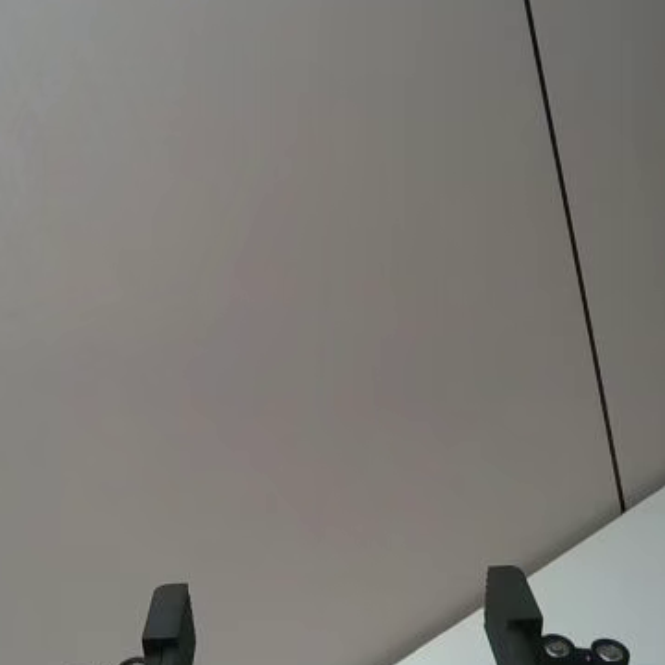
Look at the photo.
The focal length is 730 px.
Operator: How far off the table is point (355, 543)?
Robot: approximately 0.0 centimetres
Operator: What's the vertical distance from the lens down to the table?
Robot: approximately 31.1 centimetres
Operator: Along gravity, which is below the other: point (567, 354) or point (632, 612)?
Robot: point (632, 612)
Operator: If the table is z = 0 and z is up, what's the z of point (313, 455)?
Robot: approximately 6.6 centimetres
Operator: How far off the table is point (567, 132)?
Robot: approximately 20.9 centimetres
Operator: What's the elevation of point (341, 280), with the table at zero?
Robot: approximately 16.1 centimetres
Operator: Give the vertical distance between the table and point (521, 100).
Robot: approximately 23.5 centimetres
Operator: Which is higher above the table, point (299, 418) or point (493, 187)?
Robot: point (493, 187)
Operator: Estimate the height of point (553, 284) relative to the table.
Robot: approximately 11.4 centimetres
